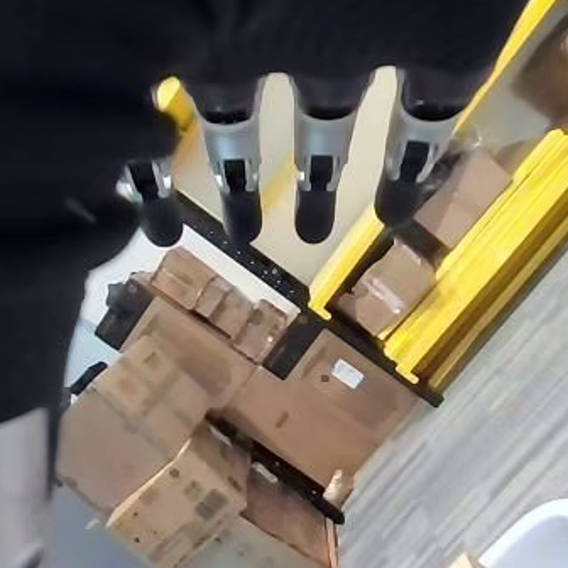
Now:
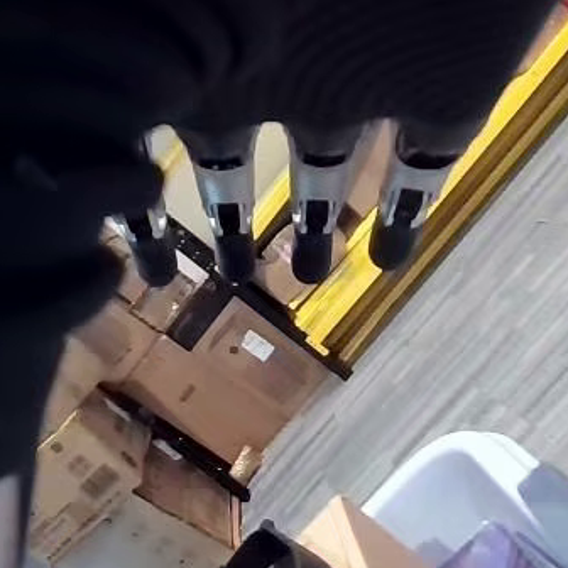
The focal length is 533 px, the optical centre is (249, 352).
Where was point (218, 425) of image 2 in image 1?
[311, 449]
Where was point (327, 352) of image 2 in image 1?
[416, 380]
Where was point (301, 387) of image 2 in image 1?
[391, 414]
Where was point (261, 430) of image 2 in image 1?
[352, 454]
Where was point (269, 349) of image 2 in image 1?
[359, 377]
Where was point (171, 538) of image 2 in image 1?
[274, 558]
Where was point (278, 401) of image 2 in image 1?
[368, 427]
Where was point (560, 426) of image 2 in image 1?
out of view
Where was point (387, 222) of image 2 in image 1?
moved
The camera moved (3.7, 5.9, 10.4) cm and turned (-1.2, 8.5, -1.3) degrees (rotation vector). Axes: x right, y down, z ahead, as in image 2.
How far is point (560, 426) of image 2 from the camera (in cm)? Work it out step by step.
Match in image 1: out of view, so can't triangulate
Depth ≈ 86.8 cm
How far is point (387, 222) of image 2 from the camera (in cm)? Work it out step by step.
Match in image 1: it moved, so can't triangulate
Depth ≈ 19.2 cm
